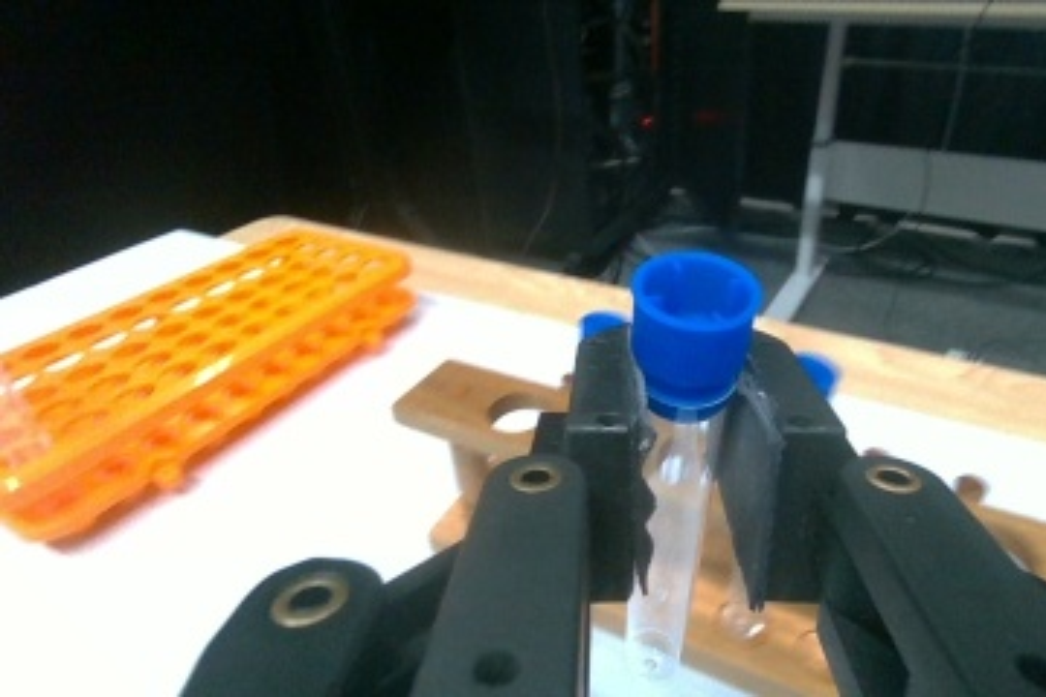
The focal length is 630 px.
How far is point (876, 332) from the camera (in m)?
1.54
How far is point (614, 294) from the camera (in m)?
0.51
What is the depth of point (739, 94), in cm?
154.4
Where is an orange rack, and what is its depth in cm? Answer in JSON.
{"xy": [129, 390], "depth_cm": 31.0}
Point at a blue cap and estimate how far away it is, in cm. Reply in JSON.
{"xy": [695, 288], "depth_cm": 8.1}
